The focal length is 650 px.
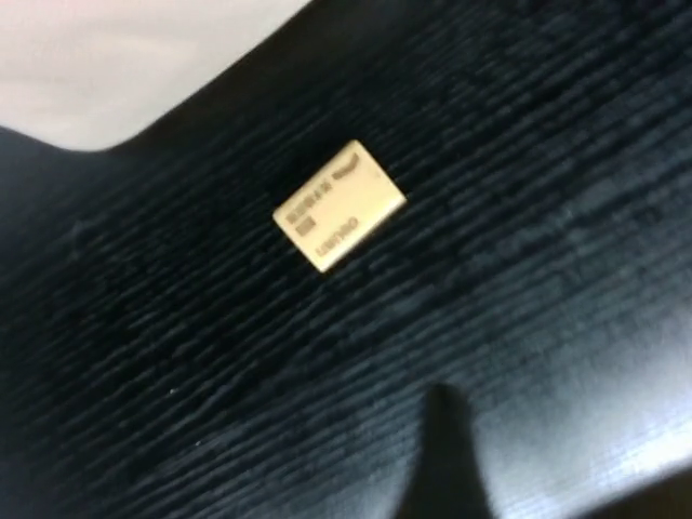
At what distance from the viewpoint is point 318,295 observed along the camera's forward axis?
0.191 meters

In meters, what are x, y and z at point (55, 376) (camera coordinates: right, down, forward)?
(-0.088, 0.034, 0.203)

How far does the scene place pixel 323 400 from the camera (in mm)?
197

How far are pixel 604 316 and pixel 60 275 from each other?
0.527 feet

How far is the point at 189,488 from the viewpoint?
205 mm

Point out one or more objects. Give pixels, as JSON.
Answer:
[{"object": "eraser", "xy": [337, 207]}, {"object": "pouch", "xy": [108, 53]}]

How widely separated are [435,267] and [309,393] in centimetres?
5.3

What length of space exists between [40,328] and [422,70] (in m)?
0.137

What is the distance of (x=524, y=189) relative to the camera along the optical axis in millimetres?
182

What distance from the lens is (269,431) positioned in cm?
20.0

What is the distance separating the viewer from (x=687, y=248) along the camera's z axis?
0.597 ft

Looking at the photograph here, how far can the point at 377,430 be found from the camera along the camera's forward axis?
198mm

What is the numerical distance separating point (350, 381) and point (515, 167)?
78 millimetres

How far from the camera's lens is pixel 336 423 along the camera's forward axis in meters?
0.198

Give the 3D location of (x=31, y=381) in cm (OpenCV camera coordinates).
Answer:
(-9.6, 3.5, 20.4)
